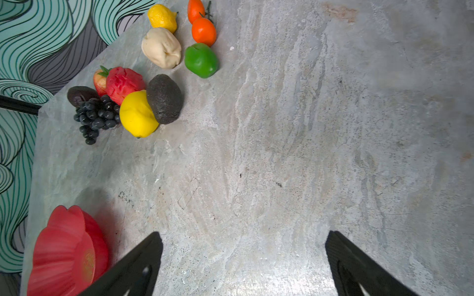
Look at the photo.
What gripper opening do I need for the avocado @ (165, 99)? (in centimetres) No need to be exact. Around 6 centimetres
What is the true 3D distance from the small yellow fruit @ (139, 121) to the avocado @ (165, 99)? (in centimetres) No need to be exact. Around 7 centimetres
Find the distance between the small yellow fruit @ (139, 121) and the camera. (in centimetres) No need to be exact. Around 30 centimetres
